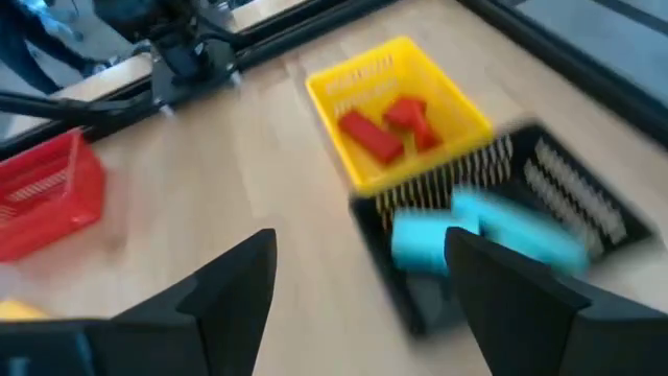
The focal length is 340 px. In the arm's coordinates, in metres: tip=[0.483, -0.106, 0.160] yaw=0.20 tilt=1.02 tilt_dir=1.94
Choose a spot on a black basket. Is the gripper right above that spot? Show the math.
Black basket: at (585, 209)
Where the gripper would land: (408, 344)
Offset right in the image ~ 0.132 m
Offset up in the image ~ 0.073 m
Image right, in the arm's axes = (cos(yaw), sin(yaw)) = (cos(0.20), sin(0.20)) = (0.980, 0.199)
Image up, in the arm's axes = (-sin(yaw), cos(yaw)) = (-0.199, 0.980)
Move = offset right * image right + offset up * image up = 0.132 * (0.980, 0.199) + 0.073 * (-0.199, 0.980) = (0.115, 0.098) m
Target = tip + move = (0.483, -0.106) + (0.115, 0.098) = (0.598, -0.008) m
Distance to move = sqrt(0.115**2 + 0.098**2) = 0.151 m
Lined up (within 0.02 m)? 0.151 >= 0.02, so no
